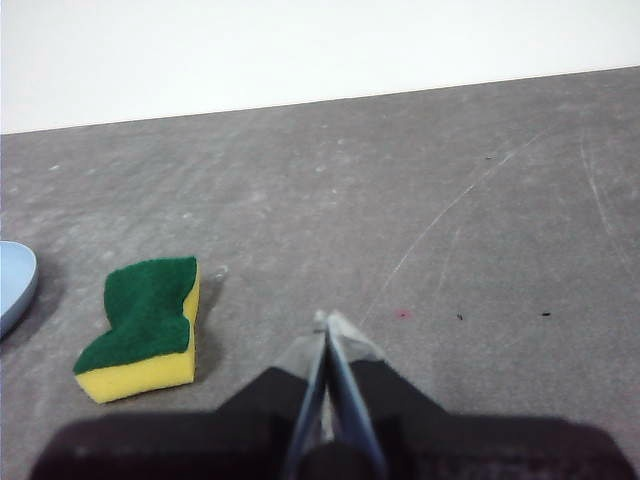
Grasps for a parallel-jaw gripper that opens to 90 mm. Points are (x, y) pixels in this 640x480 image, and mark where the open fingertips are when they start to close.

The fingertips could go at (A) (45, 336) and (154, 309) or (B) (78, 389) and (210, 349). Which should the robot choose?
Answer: B

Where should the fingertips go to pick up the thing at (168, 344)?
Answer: [[94, 325], [217, 301]]

